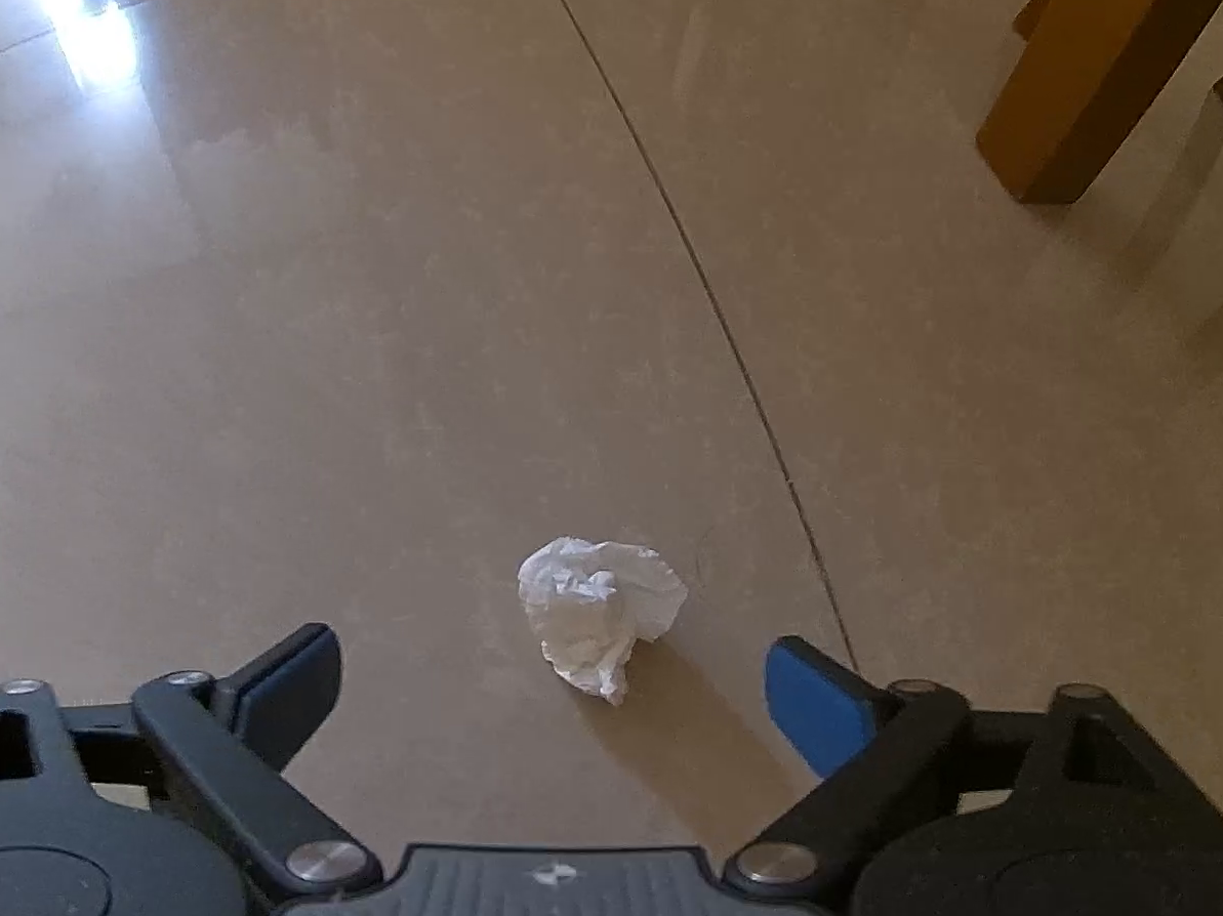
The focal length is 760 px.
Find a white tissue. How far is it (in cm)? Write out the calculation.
Pixel: (594, 600)
Edges: (551, 663), (629, 545)
Apparent size = sqrt((629 - 551)**2 + (663 - 545)**2) = 141 px
True size ~ 4.5 cm
Distance = focal length * true size / apparent size = 760 * 4.5 / 141 = 24.3 cm
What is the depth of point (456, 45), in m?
0.386
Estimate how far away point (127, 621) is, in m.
0.238
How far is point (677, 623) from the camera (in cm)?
25.4
